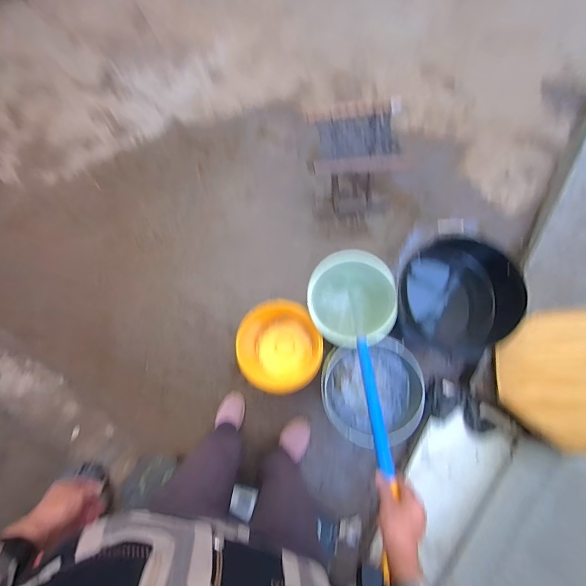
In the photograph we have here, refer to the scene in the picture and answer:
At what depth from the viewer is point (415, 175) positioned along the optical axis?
4.591 feet

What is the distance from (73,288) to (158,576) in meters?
1.42

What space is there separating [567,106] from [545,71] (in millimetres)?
211

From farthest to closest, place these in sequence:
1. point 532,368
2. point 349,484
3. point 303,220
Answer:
1. point 303,220
2. point 349,484
3. point 532,368

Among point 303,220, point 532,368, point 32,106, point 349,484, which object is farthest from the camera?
point 32,106

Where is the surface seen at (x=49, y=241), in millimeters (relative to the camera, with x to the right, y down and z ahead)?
(-1069, -227, 1409)

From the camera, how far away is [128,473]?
3.700ft

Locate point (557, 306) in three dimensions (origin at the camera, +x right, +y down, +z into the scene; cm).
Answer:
(90.9, 4.7, 110.3)

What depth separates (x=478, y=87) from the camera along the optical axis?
144.5 cm

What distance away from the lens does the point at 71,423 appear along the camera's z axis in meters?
1.17

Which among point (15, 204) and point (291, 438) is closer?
point (291, 438)

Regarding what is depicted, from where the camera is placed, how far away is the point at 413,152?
1389mm

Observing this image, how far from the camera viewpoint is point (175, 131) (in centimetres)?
141.6

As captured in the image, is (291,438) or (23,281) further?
(23,281)

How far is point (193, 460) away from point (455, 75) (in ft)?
5.96

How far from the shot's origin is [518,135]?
1402 mm

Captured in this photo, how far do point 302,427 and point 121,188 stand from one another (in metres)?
1.23

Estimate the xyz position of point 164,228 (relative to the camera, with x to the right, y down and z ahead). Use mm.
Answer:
(-545, -272, 1360)

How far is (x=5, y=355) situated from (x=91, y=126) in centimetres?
103.7

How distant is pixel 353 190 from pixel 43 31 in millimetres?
1722

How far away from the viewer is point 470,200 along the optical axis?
1358 millimetres

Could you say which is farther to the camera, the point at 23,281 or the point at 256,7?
the point at 256,7

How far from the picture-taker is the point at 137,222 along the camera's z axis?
4.503 ft
